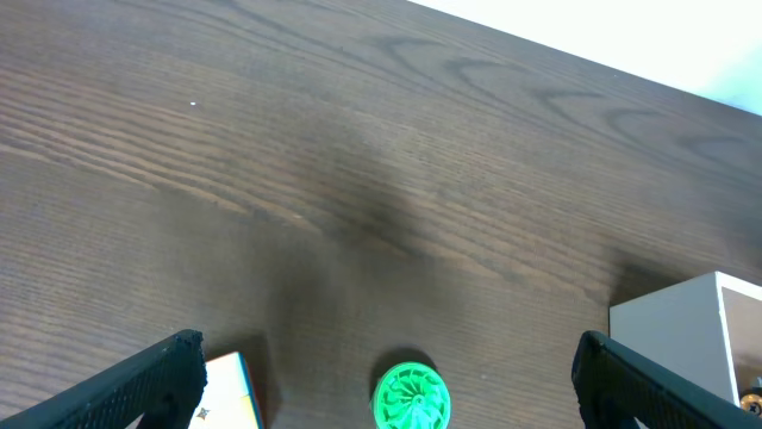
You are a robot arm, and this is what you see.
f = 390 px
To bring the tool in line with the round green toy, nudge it right.
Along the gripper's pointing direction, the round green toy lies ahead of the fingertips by 104 millimetres.
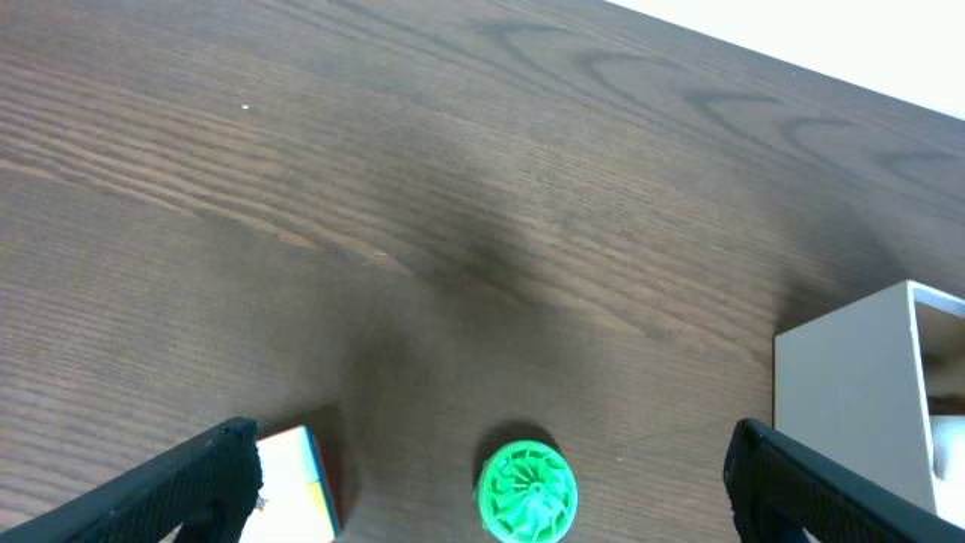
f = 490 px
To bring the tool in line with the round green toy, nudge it right.
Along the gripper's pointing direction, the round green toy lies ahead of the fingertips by 107 millimetres.
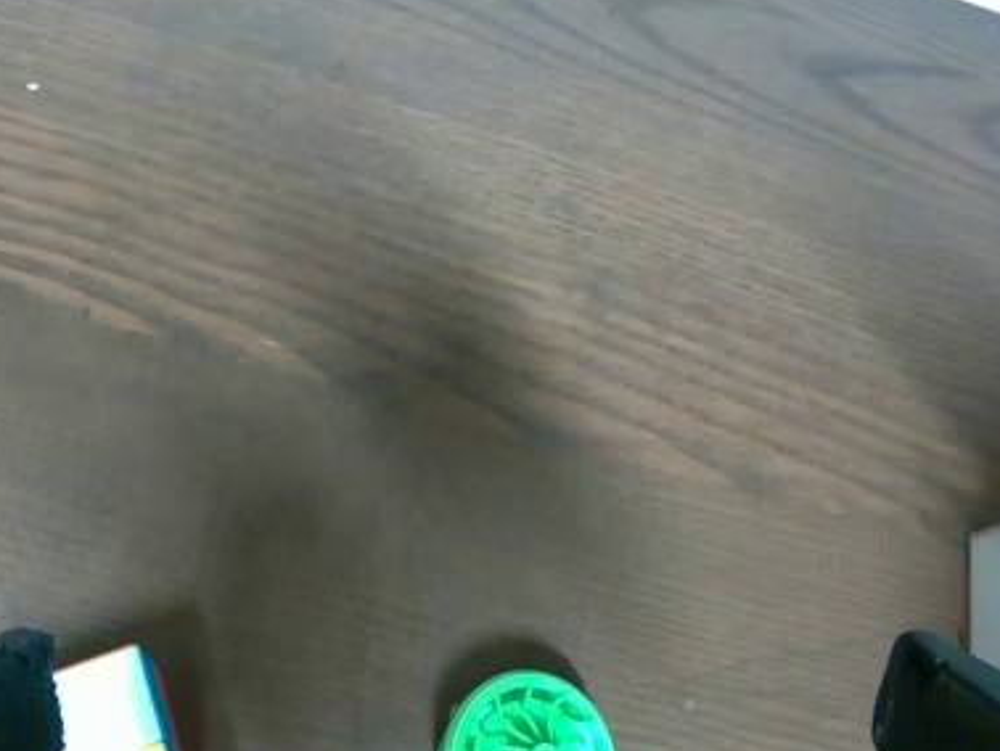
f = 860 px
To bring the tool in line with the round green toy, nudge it right.
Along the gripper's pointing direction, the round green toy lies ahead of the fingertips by 107 millimetres.
